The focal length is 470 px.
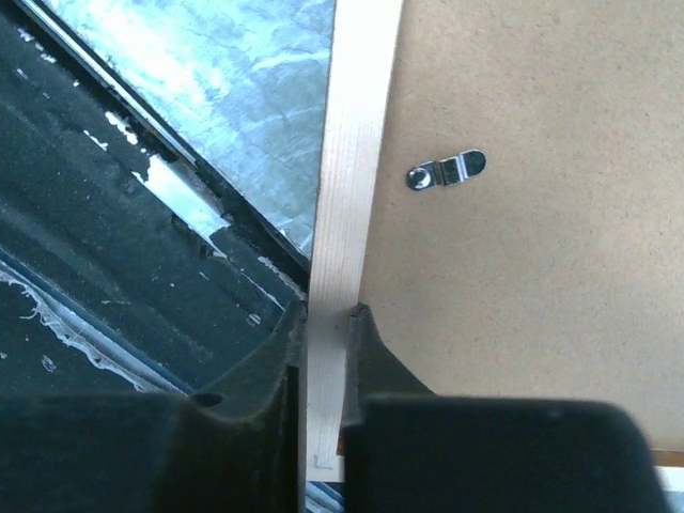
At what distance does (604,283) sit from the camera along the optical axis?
150 mm

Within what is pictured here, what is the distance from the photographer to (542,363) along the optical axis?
16.5 centimetres

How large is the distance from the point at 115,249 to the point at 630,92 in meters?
0.160

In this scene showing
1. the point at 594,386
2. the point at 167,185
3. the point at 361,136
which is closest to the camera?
the point at 361,136

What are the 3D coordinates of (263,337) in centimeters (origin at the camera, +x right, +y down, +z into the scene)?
(-2.8, 2.9, 16.8)

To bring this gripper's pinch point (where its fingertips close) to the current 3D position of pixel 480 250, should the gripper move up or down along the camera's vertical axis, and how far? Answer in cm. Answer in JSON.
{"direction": "up", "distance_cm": 2.0}

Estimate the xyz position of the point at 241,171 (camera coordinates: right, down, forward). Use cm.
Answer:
(-3.1, -2.6, 14.3)

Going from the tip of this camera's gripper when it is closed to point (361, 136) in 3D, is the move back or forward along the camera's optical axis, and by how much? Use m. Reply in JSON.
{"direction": "back", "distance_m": 0.028}

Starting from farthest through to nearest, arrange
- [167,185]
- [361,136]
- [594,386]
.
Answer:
[594,386] > [167,185] > [361,136]

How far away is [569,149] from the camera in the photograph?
0.131 m

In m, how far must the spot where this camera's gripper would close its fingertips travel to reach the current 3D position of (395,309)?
0.021

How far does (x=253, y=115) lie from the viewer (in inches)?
5.33

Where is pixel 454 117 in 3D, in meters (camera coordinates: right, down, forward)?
(0.031, -0.038, 0.127)

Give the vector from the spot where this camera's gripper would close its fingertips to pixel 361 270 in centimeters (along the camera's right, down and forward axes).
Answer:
(0.9, -1.4, -1.2)

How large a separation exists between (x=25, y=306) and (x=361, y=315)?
0.114 m

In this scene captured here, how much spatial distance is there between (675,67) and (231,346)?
0.162 metres

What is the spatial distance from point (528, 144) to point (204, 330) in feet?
0.402

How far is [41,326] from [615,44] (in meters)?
0.196

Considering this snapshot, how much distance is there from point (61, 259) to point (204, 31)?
85 mm

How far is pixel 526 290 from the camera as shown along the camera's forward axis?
15.1 cm

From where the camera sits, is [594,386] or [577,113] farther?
[594,386]

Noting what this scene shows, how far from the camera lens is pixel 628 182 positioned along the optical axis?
0.135 meters

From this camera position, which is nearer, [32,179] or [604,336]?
[32,179]

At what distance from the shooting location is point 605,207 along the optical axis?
138mm

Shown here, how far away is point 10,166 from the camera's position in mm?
137

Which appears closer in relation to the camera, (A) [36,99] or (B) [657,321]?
(A) [36,99]

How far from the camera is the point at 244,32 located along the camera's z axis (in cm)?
12.6
